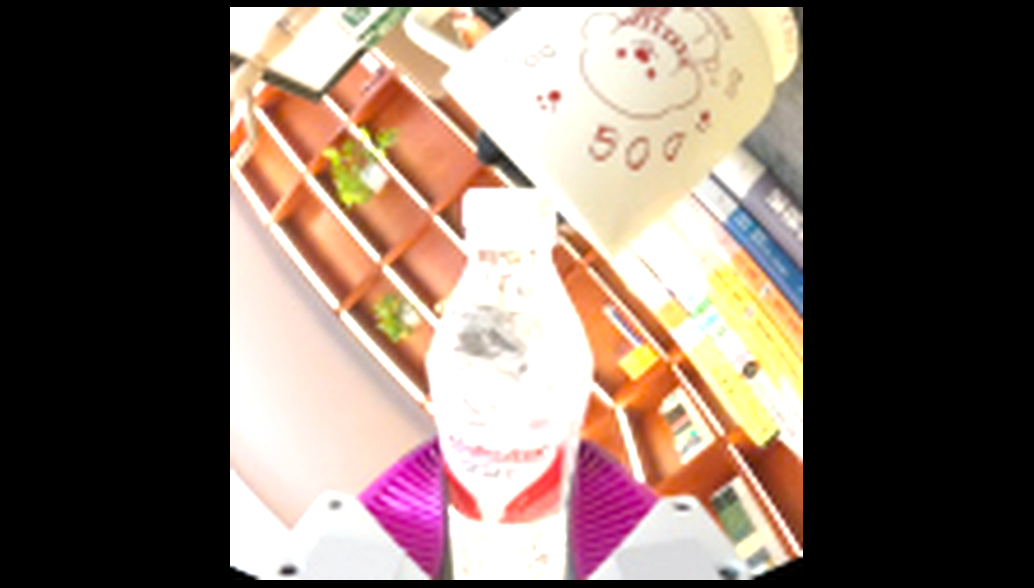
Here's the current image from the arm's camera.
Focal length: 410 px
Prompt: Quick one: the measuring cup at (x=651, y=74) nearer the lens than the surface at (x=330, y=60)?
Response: yes

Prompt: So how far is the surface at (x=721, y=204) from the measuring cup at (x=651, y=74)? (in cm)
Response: 16.2 cm

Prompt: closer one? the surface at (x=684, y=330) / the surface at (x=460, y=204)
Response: the surface at (x=684, y=330)

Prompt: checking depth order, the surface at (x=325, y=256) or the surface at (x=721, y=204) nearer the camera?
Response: the surface at (x=721, y=204)

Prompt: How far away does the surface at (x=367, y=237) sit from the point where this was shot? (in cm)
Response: 239.2 cm

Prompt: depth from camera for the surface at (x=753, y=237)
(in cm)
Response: 21.3 cm

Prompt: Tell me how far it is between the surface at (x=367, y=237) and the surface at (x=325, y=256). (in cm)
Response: 38.8 cm

